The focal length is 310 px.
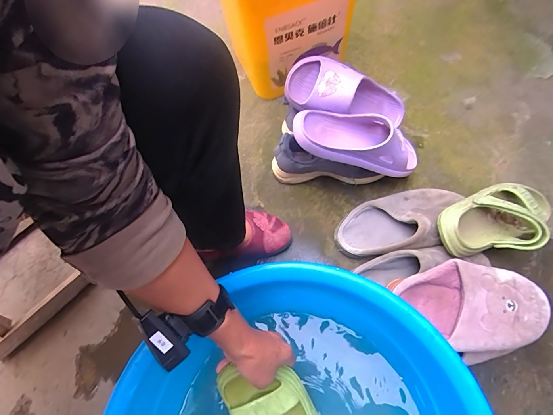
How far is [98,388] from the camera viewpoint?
54.6 centimetres

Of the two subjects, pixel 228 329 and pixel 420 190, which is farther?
pixel 420 190

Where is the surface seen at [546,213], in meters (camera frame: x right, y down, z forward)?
(0.497, 0.011, 0.572)

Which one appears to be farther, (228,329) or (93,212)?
(228,329)

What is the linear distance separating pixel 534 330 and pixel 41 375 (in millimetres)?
820

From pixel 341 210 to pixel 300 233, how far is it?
97mm

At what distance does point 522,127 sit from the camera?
2.255ft

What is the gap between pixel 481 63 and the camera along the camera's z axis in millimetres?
777

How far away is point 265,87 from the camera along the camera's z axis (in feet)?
2.33

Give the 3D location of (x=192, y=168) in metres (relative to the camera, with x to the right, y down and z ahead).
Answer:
(-0.076, -0.036, 0.281)

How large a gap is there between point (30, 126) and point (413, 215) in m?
0.56

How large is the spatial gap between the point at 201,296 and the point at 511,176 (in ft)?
2.18

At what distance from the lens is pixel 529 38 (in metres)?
0.80

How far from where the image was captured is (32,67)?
0.17m

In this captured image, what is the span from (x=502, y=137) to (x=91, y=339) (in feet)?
3.07

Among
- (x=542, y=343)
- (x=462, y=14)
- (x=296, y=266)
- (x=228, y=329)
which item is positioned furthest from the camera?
(x=462, y=14)

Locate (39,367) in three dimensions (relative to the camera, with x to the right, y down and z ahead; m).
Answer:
(-0.429, 0.288, 0.562)

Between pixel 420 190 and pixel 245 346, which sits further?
pixel 420 190

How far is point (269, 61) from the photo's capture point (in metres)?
0.66

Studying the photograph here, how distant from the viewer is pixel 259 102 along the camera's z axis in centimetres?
74.8

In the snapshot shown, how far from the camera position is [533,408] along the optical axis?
1.624 ft

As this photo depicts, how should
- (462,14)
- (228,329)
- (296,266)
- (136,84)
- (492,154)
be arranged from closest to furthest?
(136,84)
(228,329)
(296,266)
(492,154)
(462,14)

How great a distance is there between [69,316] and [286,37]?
689 mm
